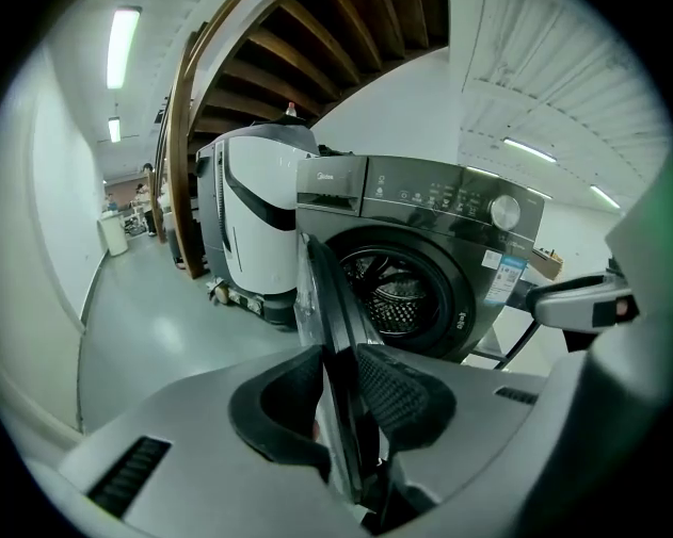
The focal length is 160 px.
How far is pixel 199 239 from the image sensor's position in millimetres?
1332

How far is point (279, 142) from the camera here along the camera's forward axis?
57.2 cm

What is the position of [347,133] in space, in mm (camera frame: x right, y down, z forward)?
(115, -1532, 1498)

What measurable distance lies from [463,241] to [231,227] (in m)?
0.902

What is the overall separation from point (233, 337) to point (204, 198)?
0.853 meters

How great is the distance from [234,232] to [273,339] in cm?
64.9

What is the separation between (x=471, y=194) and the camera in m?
0.238

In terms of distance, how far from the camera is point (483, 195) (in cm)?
22.9

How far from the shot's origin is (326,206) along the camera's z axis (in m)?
0.394

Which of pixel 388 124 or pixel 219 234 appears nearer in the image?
pixel 219 234

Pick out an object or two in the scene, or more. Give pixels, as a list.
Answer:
- door [317,284]

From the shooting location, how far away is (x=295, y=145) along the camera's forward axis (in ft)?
2.087

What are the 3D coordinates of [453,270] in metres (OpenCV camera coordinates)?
(0.257, 0.003, 0.308)

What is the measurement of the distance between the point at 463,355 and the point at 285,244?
0.828m

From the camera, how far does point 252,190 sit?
0.618 metres

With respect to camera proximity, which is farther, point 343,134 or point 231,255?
point 343,134

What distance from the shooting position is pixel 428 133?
1.211 meters

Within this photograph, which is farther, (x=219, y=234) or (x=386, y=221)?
(x=219, y=234)
